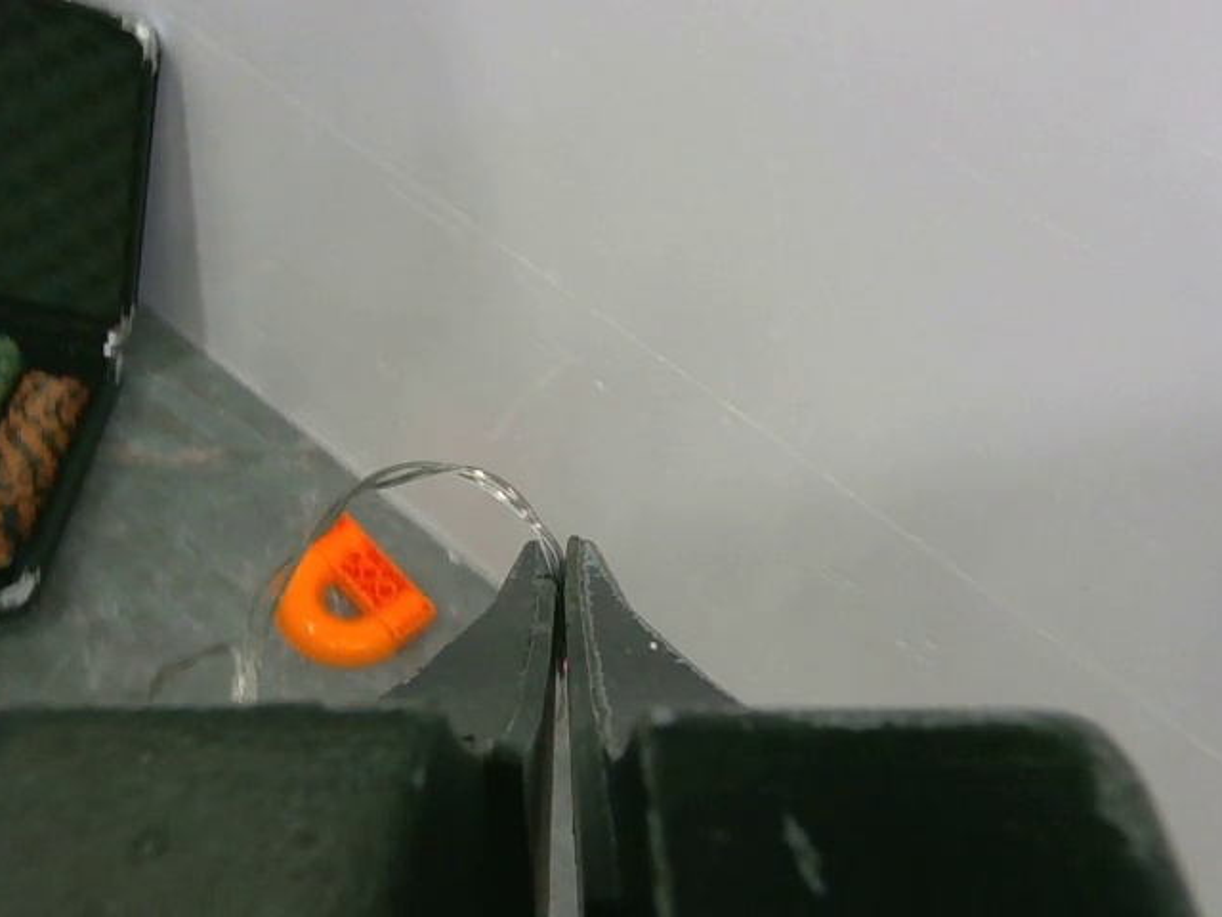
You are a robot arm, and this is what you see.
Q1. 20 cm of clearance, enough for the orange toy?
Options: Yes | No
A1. Yes

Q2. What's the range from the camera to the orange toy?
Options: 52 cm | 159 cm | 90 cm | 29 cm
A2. 52 cm

